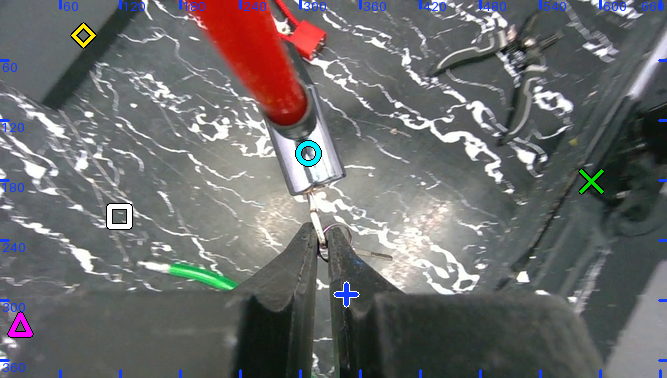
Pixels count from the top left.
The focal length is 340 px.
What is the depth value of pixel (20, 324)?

About 33.4 cm.

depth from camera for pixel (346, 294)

About 7.6 cm.

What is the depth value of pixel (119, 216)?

About 35.4 cm.

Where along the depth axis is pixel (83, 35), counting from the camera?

About 35.9 cm.

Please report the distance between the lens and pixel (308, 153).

About 12.6 cm.

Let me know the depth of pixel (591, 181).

About 37.7 cm.

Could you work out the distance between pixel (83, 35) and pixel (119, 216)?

About 19.7 cm.

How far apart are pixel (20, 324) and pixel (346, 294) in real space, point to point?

About 41.6 cm.

